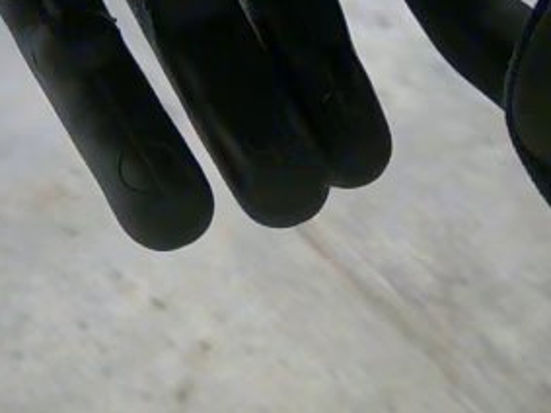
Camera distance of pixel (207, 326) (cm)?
65.3 centimetres
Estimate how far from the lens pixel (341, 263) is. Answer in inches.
25.5 inches
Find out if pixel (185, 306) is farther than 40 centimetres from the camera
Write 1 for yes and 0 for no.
1
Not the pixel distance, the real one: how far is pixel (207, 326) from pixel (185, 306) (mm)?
29 millimetres
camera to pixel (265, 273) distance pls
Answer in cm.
66.5 centimetres
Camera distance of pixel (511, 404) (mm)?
545 millimetres
